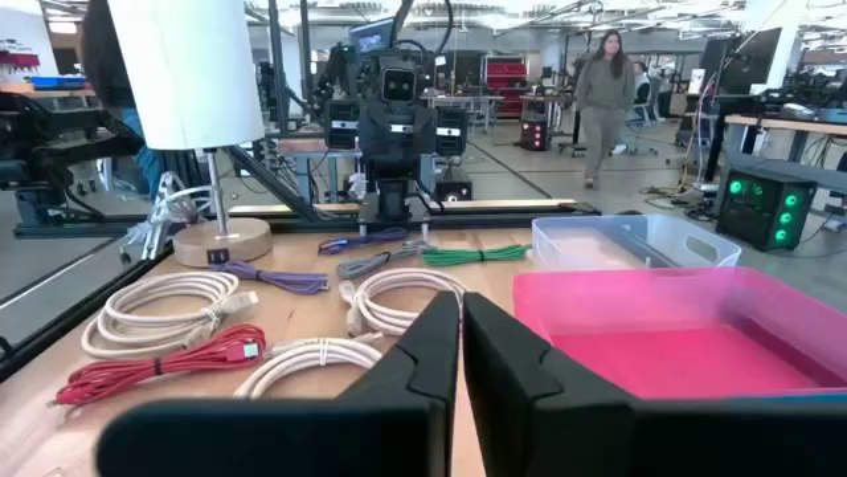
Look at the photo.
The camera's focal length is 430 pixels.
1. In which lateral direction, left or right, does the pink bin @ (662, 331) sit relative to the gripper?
Right.
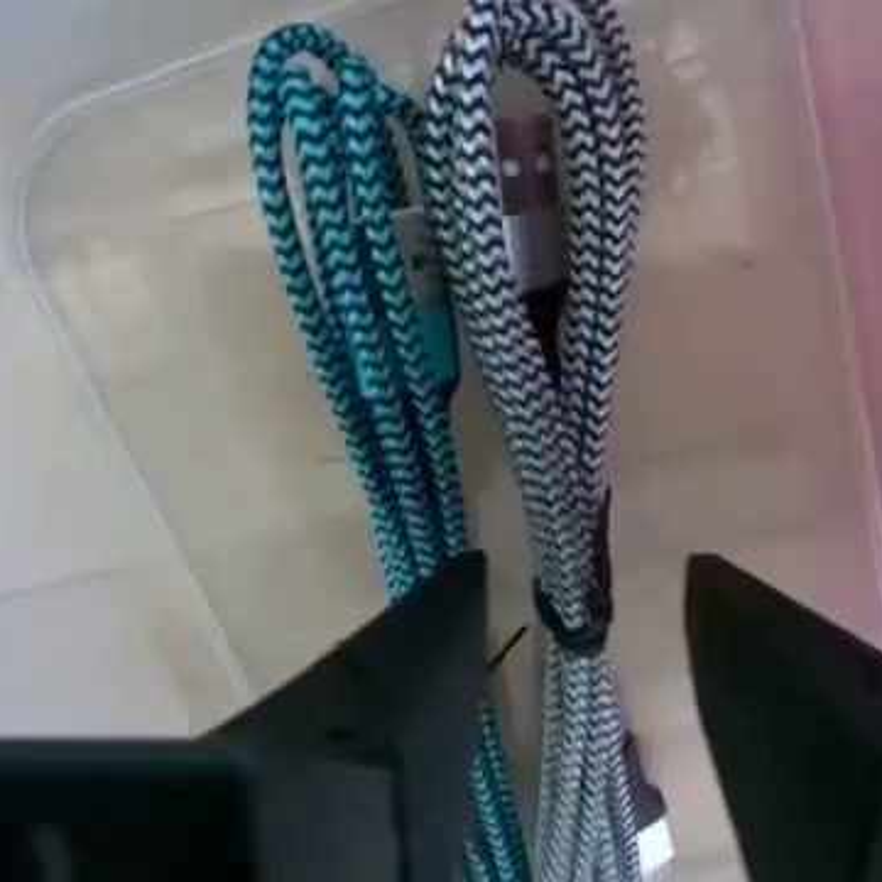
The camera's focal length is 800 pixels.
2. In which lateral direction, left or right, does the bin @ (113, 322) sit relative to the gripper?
Left.
